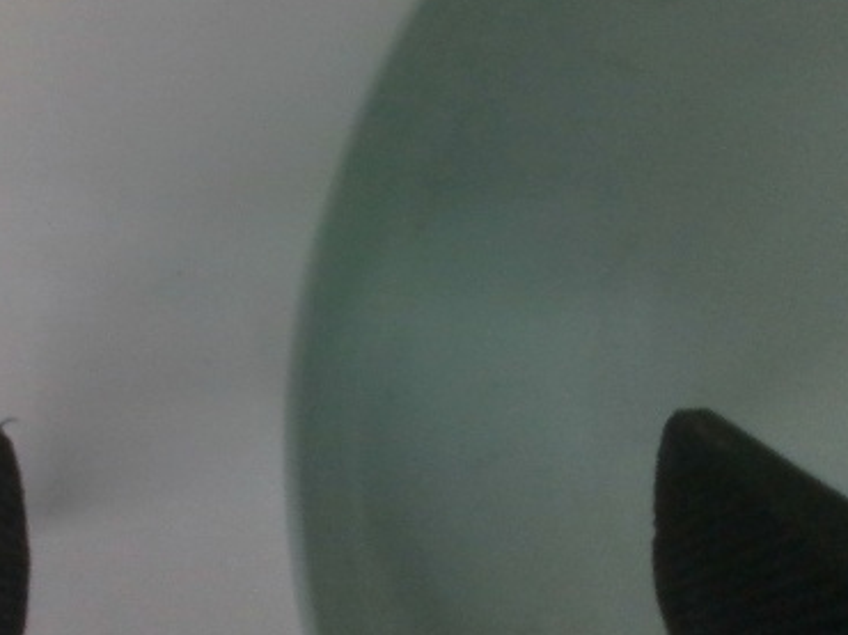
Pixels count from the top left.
### Lining up with the mint green bowl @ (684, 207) — what's the left/right and up/down move for the gripper?
(A) left: 1.9in, down: 0.8in
(B) right: 1.9in, down: 0.8in
(C) right: 1.9in, up: 0.8in
(D) left: 1.9in, up: 0.8in
(C) right: 1.9in, up: 0.8in

### how far ahead along the gripper direction is the mint green bowl
(A) 2.5in
(B) 1.4in
(C) 4.4in
(D) 0.8in
(B) 1.4in

